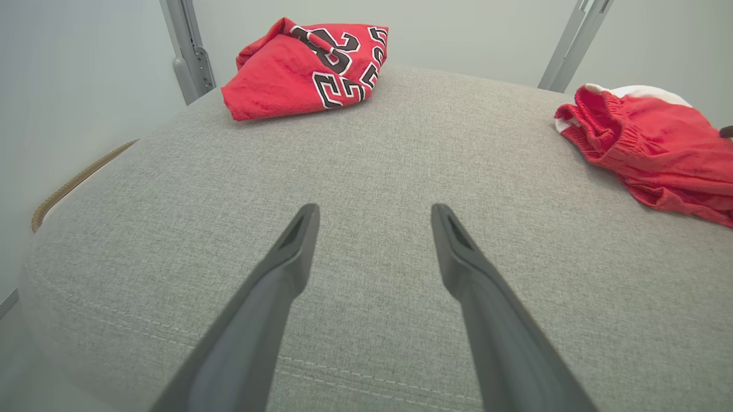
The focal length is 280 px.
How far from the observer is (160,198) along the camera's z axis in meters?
0.214

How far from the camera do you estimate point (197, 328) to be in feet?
0.548

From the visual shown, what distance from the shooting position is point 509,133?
30.4 centimetres

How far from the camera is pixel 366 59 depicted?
1.028 ft

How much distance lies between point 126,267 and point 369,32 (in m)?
0.341

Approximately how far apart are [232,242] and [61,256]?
0.123 metres

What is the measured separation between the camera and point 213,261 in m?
0.186

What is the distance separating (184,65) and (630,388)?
0.984 metres

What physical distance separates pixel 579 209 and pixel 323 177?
216 mm

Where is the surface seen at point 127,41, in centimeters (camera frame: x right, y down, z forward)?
(-49.9, -32.8, 56.2)

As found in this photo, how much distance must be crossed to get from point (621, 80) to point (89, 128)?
1.215 meters

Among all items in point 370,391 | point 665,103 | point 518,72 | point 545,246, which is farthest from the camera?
point 518,72

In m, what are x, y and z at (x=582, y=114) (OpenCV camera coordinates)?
(0.228, -0.087, 0.287)

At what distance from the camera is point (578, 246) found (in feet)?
0.678

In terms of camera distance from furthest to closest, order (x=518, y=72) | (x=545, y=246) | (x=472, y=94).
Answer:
(x=518, y=72) → (x=472, y=94) → (x=545, y=246)

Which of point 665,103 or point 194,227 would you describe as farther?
point 665,103

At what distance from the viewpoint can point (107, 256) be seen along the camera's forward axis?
18.5cm

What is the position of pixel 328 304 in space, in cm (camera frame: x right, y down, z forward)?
(-2.3, 6.7, 17.5)

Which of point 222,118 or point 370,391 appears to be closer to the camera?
point 370,391

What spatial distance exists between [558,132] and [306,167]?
28.7 cm

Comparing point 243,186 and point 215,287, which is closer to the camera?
point 215,287

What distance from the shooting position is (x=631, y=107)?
27.1 cm

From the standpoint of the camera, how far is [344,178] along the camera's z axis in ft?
0.779
